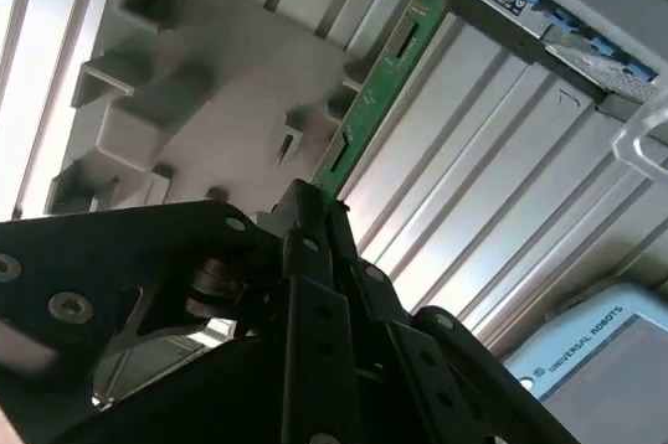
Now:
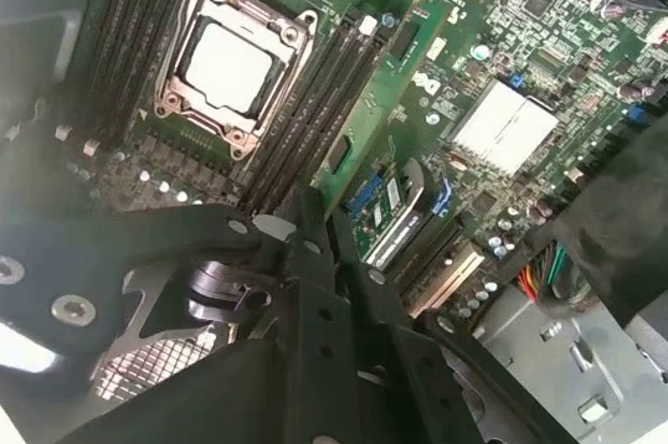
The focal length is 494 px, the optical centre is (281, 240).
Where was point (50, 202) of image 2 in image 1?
out of view
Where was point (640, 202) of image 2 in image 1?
out of view
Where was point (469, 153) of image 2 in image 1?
out of view
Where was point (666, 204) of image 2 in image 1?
out of view
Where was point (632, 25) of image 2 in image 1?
out of view
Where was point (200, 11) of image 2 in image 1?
out of view
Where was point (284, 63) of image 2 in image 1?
out of view
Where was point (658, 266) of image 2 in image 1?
out of view
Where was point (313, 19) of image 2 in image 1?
out of view
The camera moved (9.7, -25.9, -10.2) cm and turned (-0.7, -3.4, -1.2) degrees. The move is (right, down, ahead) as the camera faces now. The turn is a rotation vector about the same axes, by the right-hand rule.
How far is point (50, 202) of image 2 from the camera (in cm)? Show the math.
Match in image 1: out of view, so can't triangulate
Depth ≈ 36.1 cm
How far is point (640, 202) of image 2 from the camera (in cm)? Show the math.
Match in image 1: out of view, so can't triangulate
Depth ≈ 24.0 cm
